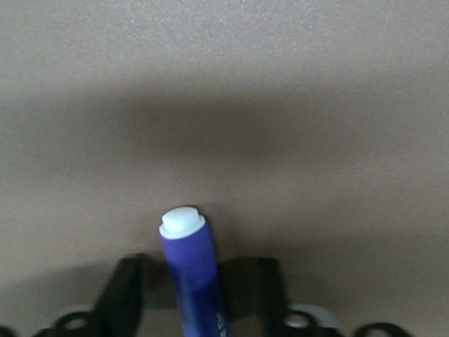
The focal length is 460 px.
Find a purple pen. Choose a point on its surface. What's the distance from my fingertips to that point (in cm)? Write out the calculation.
Where the fingertips would meet: pixel (197, 284), depth ≈ 16.4 cm
Purple pen: pixel (188, 267), depth ≈ 14.3 cm
Forward = object depth − fingertip depth = 14.3 − 16.4 = -2.1 cm
Right of the fingertips ≈ -0.1 cm
Down from the fingertips ≈ -1.3 cm
Total distance = √(forward² + right² + down²) = √((-2.1)² + (-0.1)² + (-1.3)²) = 2.5 cm
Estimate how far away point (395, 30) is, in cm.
14.3
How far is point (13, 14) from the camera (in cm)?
14.3
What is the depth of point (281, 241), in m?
0.15
